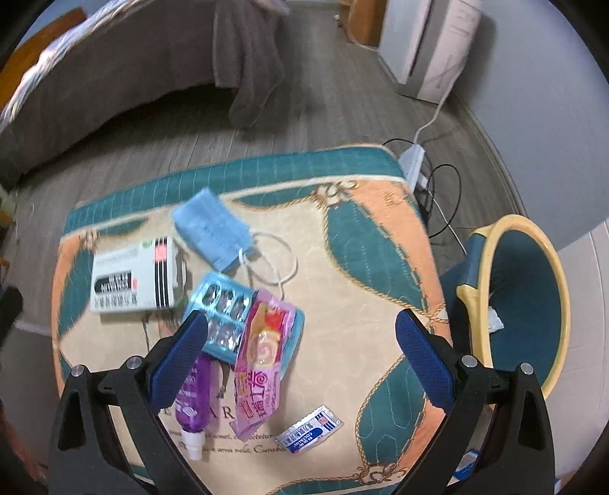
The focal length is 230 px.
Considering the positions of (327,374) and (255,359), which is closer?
(255,359)

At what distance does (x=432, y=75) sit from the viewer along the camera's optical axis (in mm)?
613

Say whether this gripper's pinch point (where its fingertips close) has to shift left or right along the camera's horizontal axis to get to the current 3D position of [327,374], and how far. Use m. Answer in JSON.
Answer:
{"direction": "right", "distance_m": 0.022}

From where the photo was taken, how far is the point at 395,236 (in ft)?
0.750

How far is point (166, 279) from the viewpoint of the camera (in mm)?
198

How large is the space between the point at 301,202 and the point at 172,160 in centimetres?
54.8

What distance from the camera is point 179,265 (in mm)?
212

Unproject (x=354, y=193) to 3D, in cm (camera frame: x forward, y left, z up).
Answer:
(24.4, -5.7, 6.0)

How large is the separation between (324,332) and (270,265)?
0.080m

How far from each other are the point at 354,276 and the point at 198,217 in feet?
0.510

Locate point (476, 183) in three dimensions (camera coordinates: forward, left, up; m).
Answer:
(0.576, -0.562, 0.211)

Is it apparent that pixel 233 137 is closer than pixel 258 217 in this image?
No

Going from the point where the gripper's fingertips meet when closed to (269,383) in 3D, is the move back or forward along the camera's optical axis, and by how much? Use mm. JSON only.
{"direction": "forward", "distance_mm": 30}

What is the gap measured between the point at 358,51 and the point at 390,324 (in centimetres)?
138.7

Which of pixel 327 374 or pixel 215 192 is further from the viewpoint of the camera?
pixel 215 192

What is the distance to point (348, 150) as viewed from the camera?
26.5cm

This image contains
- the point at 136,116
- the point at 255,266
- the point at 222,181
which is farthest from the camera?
the point at 136,116

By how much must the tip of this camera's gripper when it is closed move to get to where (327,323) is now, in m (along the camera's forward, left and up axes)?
(0.073, -0.022, -0.030)

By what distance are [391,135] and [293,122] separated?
0.303 m

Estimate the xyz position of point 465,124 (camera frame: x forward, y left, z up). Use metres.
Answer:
(0.670, -0.659, 0.502)

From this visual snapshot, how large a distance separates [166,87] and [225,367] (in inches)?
28.72

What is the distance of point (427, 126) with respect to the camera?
66.1 cm

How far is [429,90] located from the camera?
0.680 metres

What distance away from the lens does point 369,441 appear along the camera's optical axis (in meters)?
0.152

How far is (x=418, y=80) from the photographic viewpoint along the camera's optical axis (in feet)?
2.134

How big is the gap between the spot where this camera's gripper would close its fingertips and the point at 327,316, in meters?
0.082

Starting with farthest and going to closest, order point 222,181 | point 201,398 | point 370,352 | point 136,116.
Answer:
1. point 136,116
2. point 222,181
3. point 370,352
4. point 201,398
